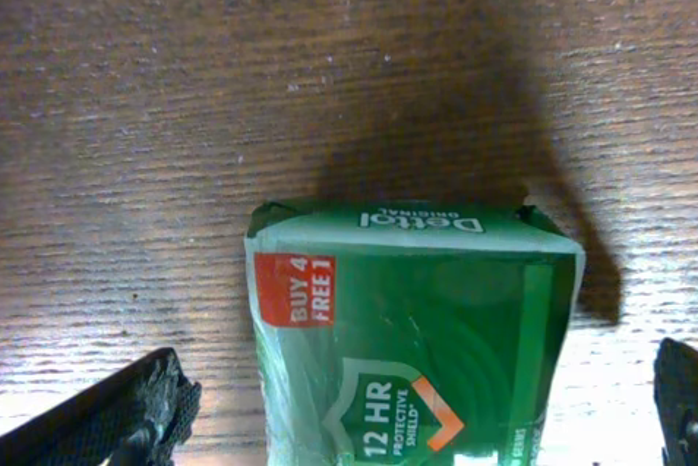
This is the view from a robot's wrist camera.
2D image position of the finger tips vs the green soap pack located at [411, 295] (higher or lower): lower
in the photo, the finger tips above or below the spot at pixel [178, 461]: above
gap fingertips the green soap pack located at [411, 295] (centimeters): 2.9
